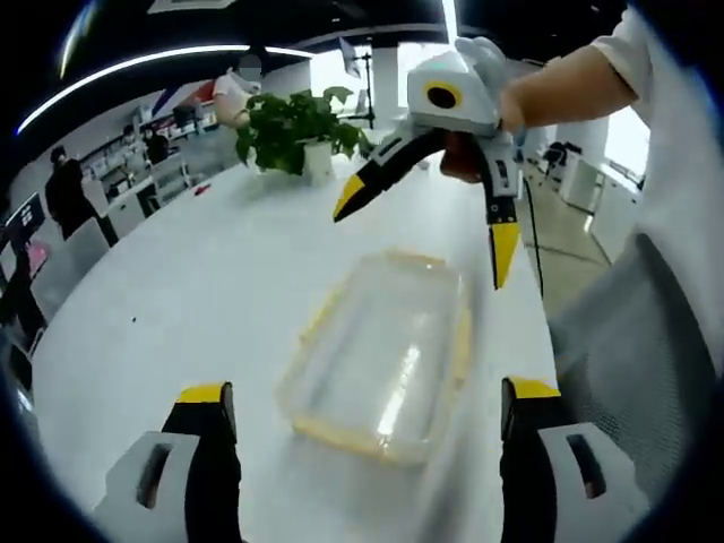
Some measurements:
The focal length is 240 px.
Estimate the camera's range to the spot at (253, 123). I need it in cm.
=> about 46.8 cm
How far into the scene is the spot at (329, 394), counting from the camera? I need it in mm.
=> about 198 mm
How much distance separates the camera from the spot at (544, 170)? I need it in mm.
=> about 2970 mm
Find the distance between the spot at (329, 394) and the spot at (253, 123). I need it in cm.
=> about 60.8 cm
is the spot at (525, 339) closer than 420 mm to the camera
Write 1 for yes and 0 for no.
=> 1
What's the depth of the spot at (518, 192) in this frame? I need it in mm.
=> about 151 mm
